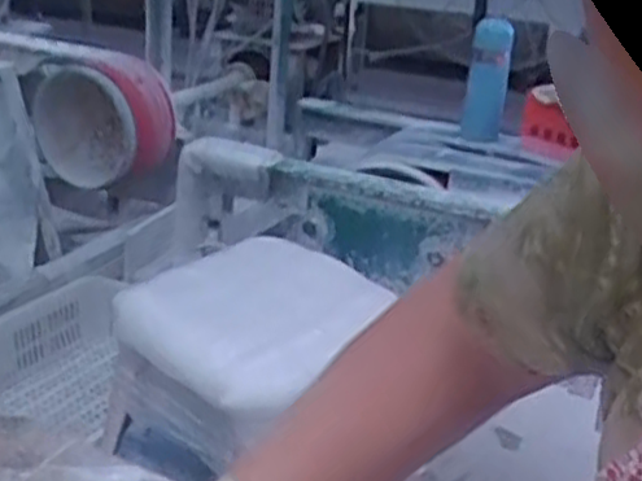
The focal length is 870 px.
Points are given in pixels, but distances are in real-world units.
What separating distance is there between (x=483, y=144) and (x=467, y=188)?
10.16 inches

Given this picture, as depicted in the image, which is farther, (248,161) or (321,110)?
(321,110)

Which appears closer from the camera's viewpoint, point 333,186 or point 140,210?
point 333,186

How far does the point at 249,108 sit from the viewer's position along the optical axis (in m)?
2.623

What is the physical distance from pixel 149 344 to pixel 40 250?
47.12 inches

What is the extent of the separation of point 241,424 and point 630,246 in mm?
827

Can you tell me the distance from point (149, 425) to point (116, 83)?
4.449 ft

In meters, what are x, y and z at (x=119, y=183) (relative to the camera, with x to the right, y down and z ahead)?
(-0.503, -0.143, 2.166)

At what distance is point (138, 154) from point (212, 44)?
59.7 cm

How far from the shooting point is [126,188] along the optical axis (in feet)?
7.116

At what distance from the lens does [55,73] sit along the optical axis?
6.967 feet

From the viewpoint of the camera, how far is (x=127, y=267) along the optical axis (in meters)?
1.991

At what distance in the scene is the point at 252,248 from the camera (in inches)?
49.59

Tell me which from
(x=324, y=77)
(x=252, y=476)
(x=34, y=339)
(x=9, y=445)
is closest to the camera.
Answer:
(x=252, y=476)

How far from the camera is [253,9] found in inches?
106.84

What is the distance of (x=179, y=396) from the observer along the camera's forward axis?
109.4cm

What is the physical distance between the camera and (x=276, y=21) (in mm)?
2346

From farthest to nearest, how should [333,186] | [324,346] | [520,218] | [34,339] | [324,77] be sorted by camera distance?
[324,77], [34,339], [333,186], [324,346], [520,218]

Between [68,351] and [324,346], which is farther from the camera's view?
[68,351]

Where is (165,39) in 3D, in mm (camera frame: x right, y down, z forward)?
(-486, -627, 2713)

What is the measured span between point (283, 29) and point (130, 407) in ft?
4.699

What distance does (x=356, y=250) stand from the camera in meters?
1.452

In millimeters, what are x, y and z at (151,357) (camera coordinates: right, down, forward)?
(-210, 145, 1071)
